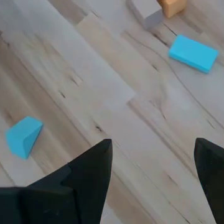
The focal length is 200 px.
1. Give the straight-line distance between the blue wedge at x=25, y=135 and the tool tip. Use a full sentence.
The separation between the fingertips and the blue wedge at x=25, y=135 measures 23.5cm.
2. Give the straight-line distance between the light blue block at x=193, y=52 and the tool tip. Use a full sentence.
The separation between the fingertips and the light blue block at x=193, y=52 measures 20.4cm.
